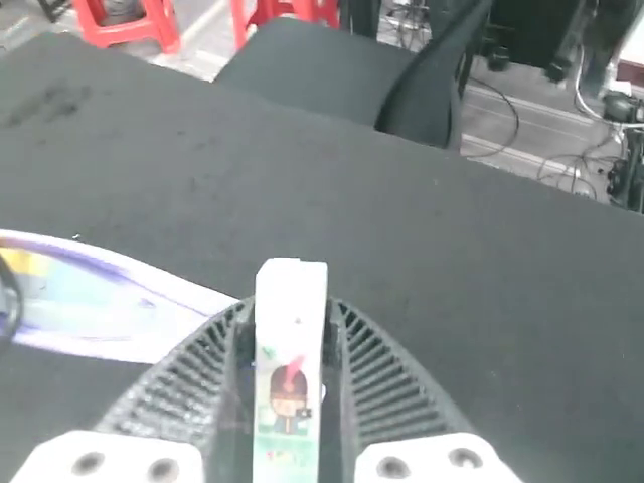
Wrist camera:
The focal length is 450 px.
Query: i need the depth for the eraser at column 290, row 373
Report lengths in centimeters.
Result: About 12.4 cm.
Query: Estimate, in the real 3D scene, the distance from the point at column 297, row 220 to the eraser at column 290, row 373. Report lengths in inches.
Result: About 12.3 in.
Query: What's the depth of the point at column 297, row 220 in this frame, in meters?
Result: About 0.431 m.
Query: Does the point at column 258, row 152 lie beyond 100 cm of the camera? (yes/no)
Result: No.
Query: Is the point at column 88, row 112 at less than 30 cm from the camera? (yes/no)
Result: No.
